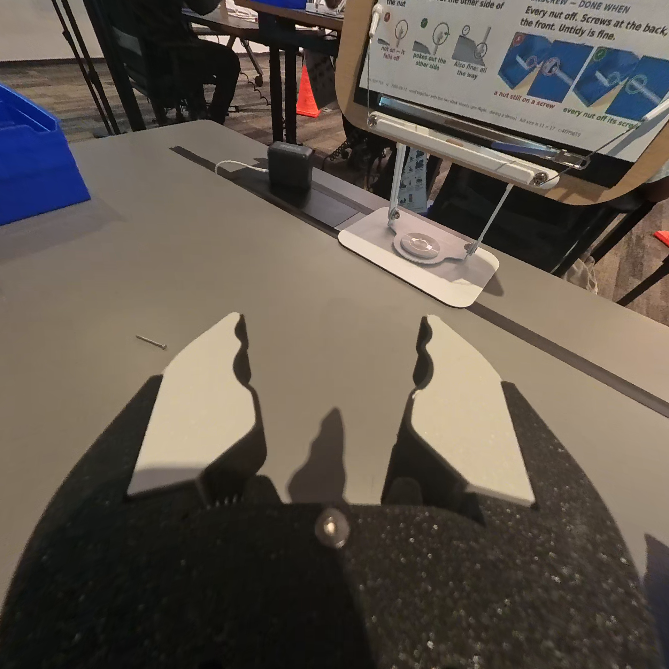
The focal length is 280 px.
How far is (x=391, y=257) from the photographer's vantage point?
423mm

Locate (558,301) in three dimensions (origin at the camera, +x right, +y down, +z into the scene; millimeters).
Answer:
(324, -47, 407)

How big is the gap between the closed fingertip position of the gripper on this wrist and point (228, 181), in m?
0.508

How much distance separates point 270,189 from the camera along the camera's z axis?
1.705ft

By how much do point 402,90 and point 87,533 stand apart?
412 mm

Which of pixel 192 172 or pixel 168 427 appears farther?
pixel 192 172

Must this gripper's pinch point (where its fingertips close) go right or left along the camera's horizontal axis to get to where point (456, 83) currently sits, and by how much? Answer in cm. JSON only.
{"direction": "right", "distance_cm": 12.1}

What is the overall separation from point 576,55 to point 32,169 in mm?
600

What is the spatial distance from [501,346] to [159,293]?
41.5 cm

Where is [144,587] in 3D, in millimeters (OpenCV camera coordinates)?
(-28, 38, 42)

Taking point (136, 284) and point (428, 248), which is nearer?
point (136, 284)

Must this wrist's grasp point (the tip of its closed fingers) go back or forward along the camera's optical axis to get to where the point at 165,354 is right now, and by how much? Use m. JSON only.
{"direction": "forward", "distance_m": 0.141}

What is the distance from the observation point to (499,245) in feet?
3.345

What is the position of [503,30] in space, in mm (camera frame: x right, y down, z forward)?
(147, -265, 244)

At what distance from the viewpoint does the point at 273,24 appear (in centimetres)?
159.1

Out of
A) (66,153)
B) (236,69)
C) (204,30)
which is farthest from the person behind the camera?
(204,30)

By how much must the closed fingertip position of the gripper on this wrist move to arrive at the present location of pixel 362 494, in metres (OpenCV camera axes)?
(0.022, 0.138, 0.082)

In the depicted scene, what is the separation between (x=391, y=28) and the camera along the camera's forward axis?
0.942 ft

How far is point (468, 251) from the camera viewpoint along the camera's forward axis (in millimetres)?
428

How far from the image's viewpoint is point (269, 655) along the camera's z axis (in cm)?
3.7

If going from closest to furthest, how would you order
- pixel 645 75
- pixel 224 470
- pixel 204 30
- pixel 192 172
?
pixel 224 470 < pixel 645 75 < pixel 192 172 < pixel 204 30

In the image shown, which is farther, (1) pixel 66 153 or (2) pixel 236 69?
(2) pixel 236 69

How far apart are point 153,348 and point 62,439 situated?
9.9cm

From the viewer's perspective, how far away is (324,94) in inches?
91.13

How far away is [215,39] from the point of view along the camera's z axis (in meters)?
3.573

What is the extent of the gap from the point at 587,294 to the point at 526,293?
10.4 centimetres

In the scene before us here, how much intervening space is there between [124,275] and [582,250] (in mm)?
1303
